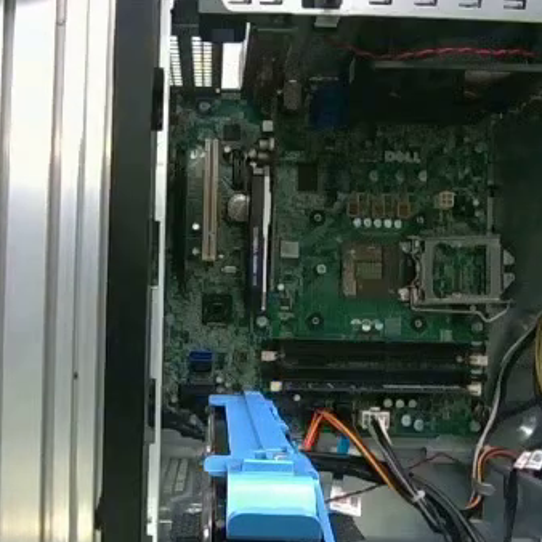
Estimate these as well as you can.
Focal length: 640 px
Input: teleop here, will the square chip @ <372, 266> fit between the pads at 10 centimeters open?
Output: Yes
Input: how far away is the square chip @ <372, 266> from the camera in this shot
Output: Roughly 45.9 centimeters from the viewpoint.
